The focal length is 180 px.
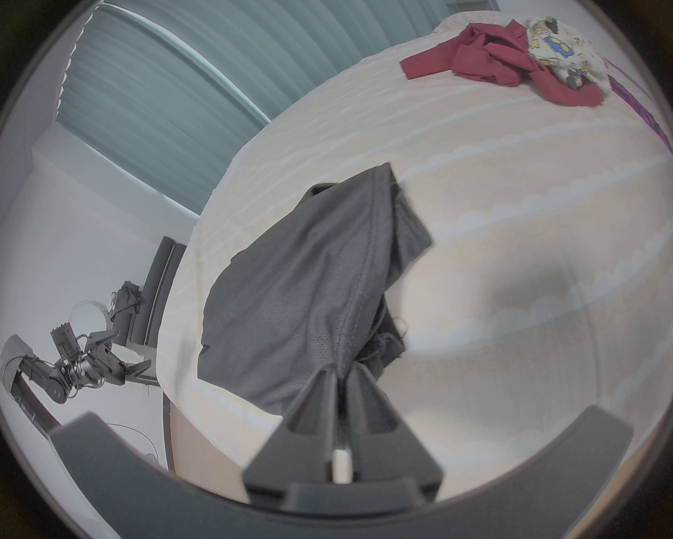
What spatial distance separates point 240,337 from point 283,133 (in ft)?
2.25

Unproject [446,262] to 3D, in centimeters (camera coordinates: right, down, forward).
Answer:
(8.0, -0.5, 11.9)

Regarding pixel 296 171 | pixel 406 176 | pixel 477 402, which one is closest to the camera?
pixel 477 402

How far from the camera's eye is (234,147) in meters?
1.35

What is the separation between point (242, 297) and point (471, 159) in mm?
268

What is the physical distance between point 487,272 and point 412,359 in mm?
77

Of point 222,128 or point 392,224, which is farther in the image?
point 222,128

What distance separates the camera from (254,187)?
1.399ft

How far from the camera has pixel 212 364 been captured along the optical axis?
0.18 m

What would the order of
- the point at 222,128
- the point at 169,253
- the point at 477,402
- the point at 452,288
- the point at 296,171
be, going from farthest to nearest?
1. the point at 169,253
2. the point at 222,128
3. the point at 296,171
4. the point at 452,288
5. the point at 477,402

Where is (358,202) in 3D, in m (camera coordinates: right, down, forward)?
(0.017, -0.053, 0.138)

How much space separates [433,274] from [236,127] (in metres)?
1.86

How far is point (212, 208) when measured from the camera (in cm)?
67.1

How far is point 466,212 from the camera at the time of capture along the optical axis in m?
0.12

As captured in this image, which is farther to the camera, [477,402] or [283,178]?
[283,178]

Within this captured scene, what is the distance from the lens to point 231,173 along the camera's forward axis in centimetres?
78.6

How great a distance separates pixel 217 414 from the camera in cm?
18.1

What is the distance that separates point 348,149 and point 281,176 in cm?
16.5

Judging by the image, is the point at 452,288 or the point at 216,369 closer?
the point at 452,288

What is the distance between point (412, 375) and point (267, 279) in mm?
140

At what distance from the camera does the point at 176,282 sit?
61.0 centimetres

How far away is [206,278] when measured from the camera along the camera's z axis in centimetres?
37.2

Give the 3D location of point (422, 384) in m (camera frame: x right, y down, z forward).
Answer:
(0.055, 0.073, 0.096)
